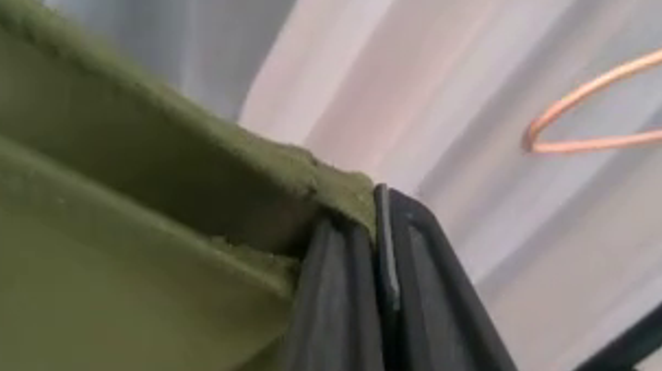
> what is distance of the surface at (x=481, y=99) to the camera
About 104.9 cm.
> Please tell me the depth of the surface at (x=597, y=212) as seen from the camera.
106.8 cm or so.
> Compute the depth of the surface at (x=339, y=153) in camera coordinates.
Somewhere near 114.0 cm.
